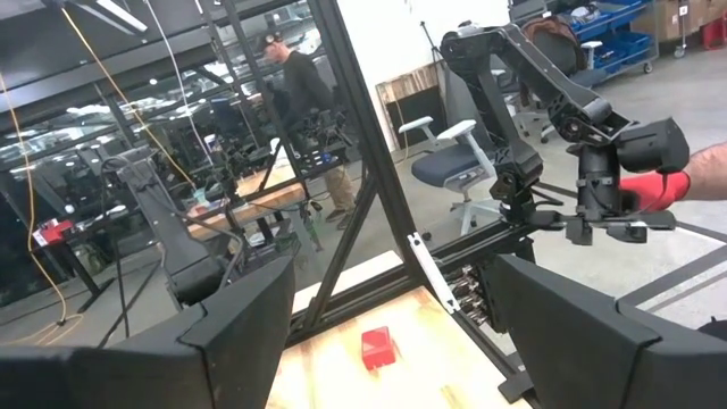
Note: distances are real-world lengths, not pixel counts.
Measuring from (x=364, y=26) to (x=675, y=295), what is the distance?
3718mm

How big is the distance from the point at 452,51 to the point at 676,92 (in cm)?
407.6

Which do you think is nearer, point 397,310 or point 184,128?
point 397,310

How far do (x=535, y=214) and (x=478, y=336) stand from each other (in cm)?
31.8

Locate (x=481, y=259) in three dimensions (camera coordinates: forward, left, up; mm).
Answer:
(727, -228, -102)

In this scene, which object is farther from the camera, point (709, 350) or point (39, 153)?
point (39, 153)

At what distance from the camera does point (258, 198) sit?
6.350 feet

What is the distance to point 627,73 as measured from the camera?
479.8cm

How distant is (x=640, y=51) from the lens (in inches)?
175.71

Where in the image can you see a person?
(302, 102)

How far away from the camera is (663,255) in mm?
1782

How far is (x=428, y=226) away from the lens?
276.1 cm

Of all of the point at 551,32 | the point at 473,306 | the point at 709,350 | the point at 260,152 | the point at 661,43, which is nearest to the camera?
the point at 709,350

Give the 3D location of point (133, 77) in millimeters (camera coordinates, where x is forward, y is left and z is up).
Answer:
(3688, 2354, 1320)

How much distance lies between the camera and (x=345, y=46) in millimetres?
563

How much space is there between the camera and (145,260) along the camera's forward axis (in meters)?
4.340

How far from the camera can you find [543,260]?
6.806 feet

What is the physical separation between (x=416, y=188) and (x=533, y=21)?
2.031m
